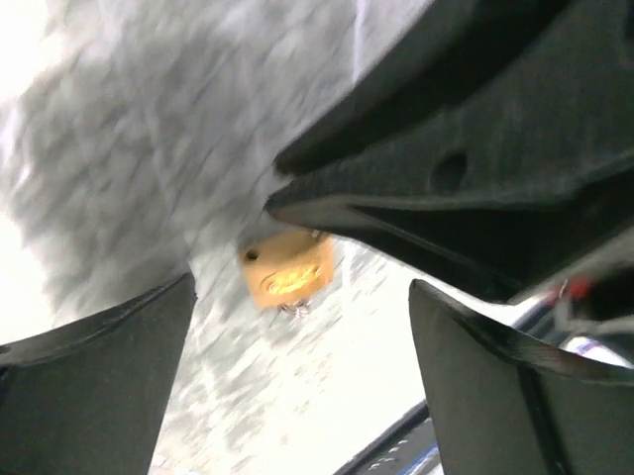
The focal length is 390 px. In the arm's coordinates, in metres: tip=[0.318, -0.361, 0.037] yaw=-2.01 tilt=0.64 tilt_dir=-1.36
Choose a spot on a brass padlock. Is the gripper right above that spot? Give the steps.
Brass padlock: at (287, 267)
Going straight down, the gripper lands at: (284, 268)
Gap right in the picture ~ 0.002 m
Gap up in the picture ~ 0.000 m
Picture right, in the arm's axes = (cos(yaw), sin(yaw)) = (cos(-2.01), sin(-2.01)) = (-0.425, -0.905)
Picture up, in the arm's axes = (-sin(yaw), cos(yaw)) = (0.905, -0.425)
Move = gap right * picture right + gap up * picture up = 0.002 * (-0.425, -0.905) + 0.000 * (0.905, -0.425) = (-0.001, -0.002) m
New position = tip + move = (0.318, -0.361) + (-0.001, -0.002) = (0.317, -0.363) m
Length of the move = sqrt((-0.001)**2 + (-0.002)**2) = 0.002 m
Lined up (within 0.02 m)? 0.002 < 0.02, so yes
